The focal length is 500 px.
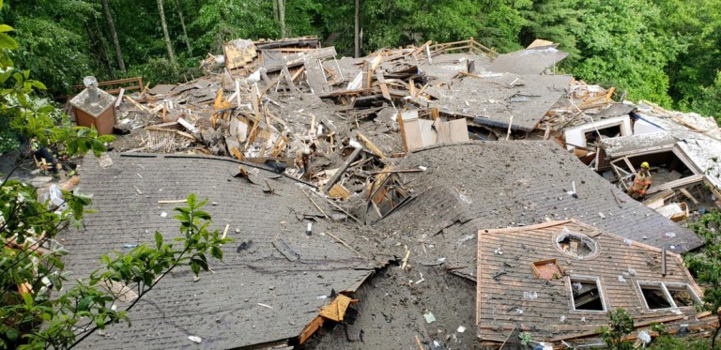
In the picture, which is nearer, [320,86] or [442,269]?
[442,269]

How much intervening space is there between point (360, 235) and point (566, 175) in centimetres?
502

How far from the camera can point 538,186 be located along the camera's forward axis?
428 inches

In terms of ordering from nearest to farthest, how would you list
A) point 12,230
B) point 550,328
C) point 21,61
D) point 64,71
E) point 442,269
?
1. point 12,230
2. point 550,328
3. point 442,269
4. point 21,61
5. point 64,71

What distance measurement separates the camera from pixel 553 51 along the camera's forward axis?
20.8 metres

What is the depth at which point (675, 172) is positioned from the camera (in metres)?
13.8

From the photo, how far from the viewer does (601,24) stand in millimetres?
29141

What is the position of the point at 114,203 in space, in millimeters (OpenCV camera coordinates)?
(-4097, 468, 8383)

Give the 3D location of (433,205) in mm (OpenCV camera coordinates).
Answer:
(1518, 627, 10523)

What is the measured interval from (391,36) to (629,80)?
14694 mm

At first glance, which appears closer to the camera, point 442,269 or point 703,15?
point 442,269

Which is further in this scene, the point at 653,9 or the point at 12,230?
the point at 653,9

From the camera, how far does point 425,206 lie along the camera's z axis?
10602 mm

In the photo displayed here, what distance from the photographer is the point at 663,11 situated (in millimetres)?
31250

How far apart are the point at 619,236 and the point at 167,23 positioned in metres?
25.8

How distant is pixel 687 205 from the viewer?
12.7 meters

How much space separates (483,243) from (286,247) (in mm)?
3318

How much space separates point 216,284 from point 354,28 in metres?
21.5

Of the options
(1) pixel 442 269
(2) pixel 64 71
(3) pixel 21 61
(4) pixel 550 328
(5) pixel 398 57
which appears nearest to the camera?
(4) pixel 550 328

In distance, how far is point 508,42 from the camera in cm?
2767

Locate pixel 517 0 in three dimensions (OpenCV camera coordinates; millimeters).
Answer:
(8225, -9133, 26375)

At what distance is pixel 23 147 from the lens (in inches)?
488

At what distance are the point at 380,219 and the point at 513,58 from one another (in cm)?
1246
